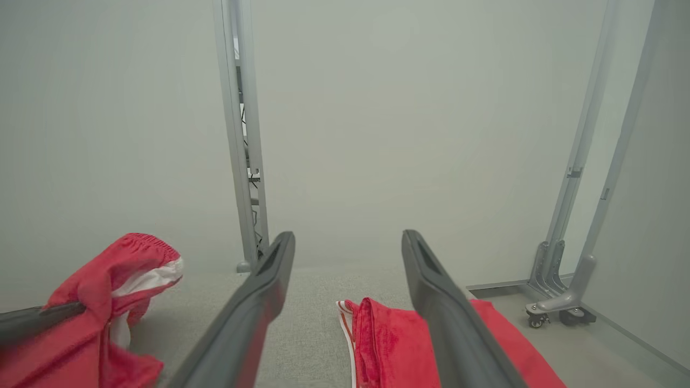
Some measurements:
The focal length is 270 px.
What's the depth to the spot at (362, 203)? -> around 76.2cm
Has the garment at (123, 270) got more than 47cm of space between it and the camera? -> no
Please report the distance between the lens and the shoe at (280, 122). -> can't see any shoe
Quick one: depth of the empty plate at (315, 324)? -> empty plate not visible
